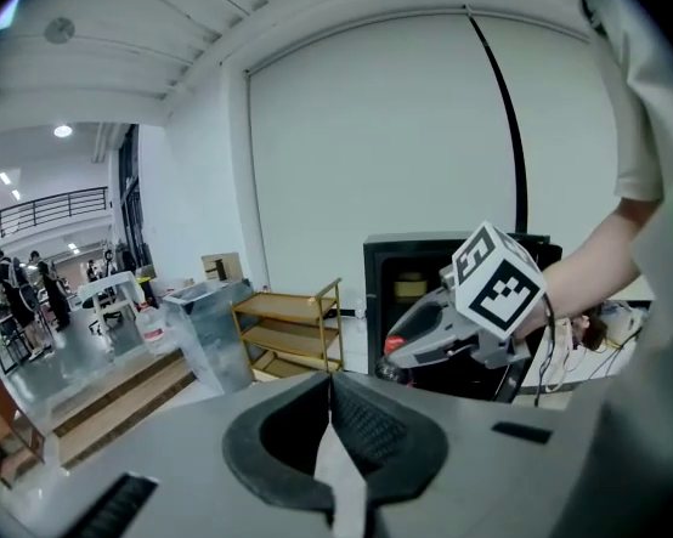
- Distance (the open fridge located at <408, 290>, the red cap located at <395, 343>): 12.3 inches
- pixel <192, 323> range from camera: 34.0 inches
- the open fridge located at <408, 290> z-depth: 20.4 inches
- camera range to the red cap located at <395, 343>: 9.3 inches
